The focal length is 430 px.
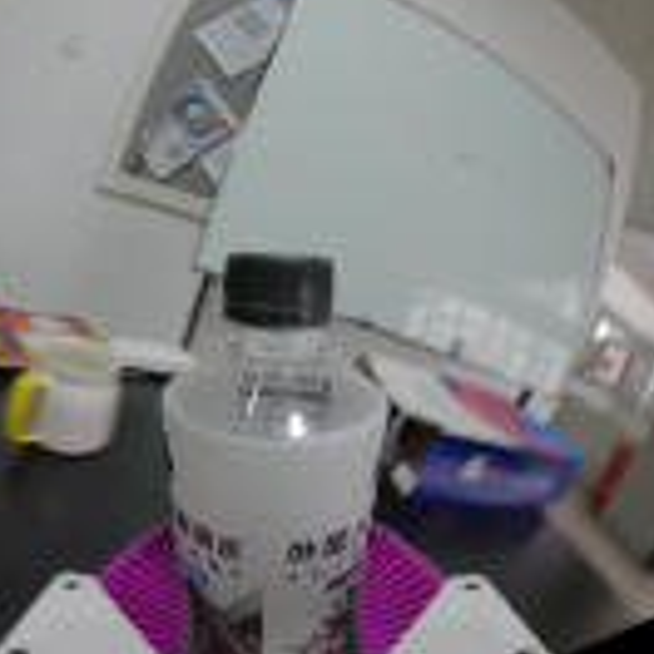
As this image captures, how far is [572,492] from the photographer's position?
10.903 feet

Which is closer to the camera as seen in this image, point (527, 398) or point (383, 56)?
point (383, 56)

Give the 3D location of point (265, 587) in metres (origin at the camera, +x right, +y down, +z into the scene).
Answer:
(-0.014, 0.064, 0.093)

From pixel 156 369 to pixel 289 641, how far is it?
20.41 inches

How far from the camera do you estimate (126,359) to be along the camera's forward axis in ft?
1.76

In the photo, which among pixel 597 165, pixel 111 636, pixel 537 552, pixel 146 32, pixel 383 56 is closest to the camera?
pixel 111 636

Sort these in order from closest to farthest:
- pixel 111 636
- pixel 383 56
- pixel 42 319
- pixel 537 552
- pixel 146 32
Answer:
pixel 111 636 → pixel 537 552 → pixel 42 319 → pixel 383 56 → pixel 146 32

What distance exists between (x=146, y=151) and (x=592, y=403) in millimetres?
4741

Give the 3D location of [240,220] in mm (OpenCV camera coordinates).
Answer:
(-182, -232, 903)

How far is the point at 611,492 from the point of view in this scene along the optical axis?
3149 mm

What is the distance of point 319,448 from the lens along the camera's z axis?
0.09 meters

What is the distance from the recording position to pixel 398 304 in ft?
3.44

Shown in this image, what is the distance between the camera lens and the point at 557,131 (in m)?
1.14

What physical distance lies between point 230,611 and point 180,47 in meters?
1.44

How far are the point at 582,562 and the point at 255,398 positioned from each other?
2.266 ft

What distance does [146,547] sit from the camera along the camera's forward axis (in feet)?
0.36

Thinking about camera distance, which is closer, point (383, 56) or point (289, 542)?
point (289, 542)

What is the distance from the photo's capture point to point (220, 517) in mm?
90

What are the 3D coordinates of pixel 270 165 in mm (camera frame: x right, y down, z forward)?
(-117, -356, 903)

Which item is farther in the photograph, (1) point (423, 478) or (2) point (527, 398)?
(2) point (527, 398)

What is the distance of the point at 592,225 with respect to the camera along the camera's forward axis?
1.24 metres

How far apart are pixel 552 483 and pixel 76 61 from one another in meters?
1.68

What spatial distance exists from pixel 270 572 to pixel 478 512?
57.4 centimetres
